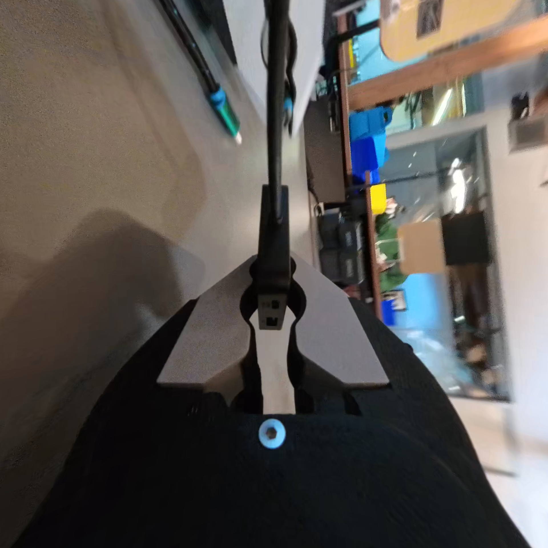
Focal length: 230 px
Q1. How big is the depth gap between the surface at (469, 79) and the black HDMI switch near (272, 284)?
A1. Something like 309.9 centimetres.

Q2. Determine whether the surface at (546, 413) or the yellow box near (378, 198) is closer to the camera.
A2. The yellow box near (378, 198) is nearer.

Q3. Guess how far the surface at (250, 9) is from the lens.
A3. Around 14.4 centimetres.

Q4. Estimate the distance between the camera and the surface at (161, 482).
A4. The surface at (161, 482) sits about 4.3 centimetres away.

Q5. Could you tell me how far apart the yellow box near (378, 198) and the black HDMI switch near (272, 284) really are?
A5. approx 199.4 centimetres

